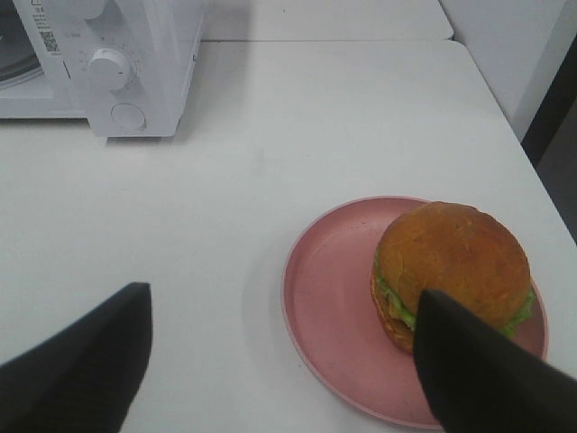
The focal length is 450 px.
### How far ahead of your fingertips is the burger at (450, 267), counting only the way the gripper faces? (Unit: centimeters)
Ignoring sideways offset, the burger at (450, 267) is ahead of the fingertips along the tool axis by 15.4 cm.

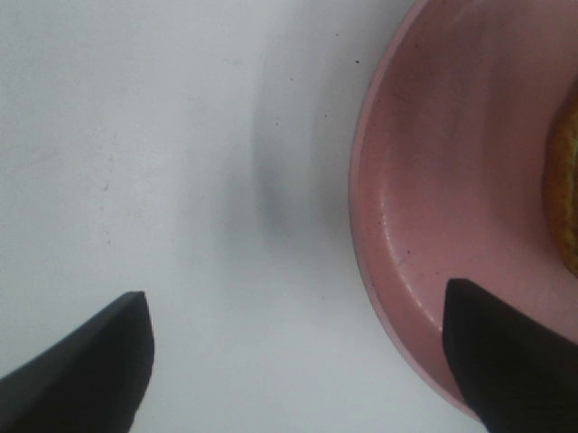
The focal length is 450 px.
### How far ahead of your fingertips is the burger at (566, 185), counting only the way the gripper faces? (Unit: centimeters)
Ignoring sideways offset, the burger at (566, 185) is ahead of the fingertips along the tool axis by 6.3 cm.

